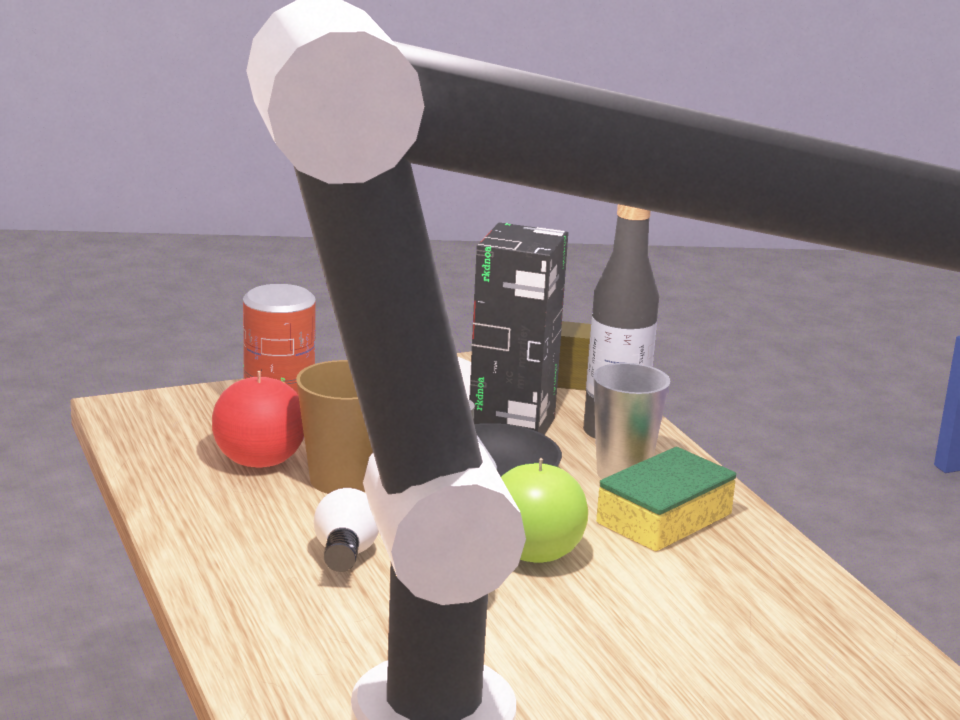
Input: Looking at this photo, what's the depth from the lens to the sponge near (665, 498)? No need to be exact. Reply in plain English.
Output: The sponge near (665, 498) has a depth from the camera of 134 cm.
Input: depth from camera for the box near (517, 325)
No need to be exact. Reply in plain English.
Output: Measured from the camera, the box near (517, 325) is 146 cm away.
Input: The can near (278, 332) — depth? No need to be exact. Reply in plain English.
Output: From where the picture was taken, the can near (278, 332) is about 147 cm away.
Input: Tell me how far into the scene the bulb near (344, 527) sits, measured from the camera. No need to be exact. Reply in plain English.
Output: The image puts the bulb near (344, 527) at a depth of 127 cm.
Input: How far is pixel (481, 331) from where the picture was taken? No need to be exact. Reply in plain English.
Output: By my estimate, pixel (481, 331) is 147 cm from the camera.
